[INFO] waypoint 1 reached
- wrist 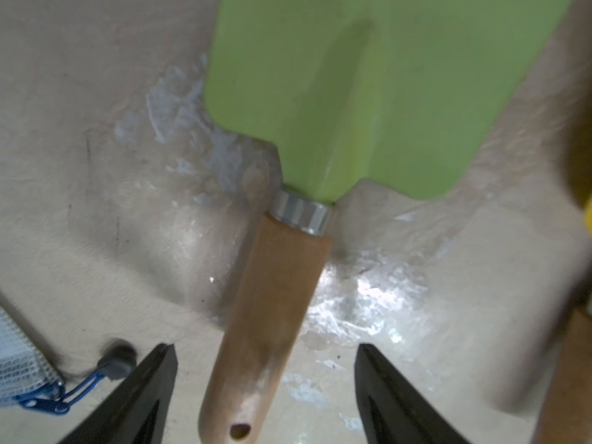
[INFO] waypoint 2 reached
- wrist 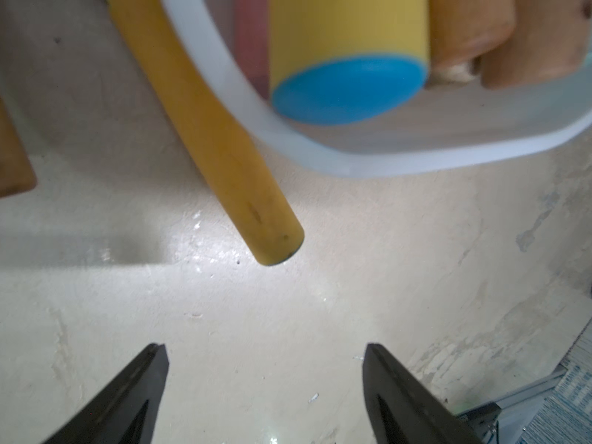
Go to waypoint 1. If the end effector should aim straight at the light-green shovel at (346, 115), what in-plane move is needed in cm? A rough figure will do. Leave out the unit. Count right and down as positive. (2, -8)
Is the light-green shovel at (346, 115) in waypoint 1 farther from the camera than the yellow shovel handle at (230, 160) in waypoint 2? No
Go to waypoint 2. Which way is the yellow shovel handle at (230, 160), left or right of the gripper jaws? left
